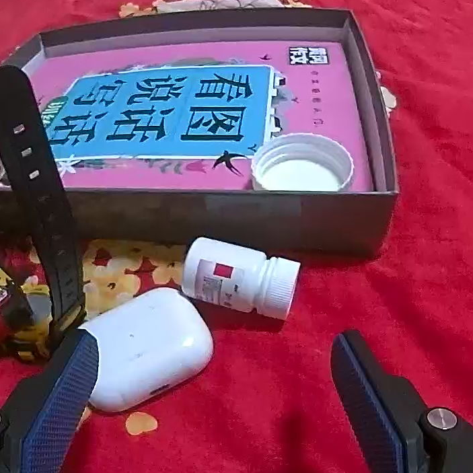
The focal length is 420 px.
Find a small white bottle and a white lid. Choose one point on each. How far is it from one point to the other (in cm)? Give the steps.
Small white bottle: at (223, 274), depth ≈ 16.6 cm
White lid: at (294, 161), depth ≈ 20.7 cm
Difference across the image ≈ 6.3 cm
Depth difference = 20.7 - 16.6 = 4.1 cm
Total distance = √(difference across the image² + depth difference²) = √(6.3² + 4.1²) = 7.5 cm
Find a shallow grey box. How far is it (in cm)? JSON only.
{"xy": [346, 222], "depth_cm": 17.4}
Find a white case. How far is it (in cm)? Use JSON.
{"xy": [156, 340], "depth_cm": 15.8}
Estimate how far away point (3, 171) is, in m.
0.26
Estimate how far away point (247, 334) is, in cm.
17.1
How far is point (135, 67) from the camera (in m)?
0.33
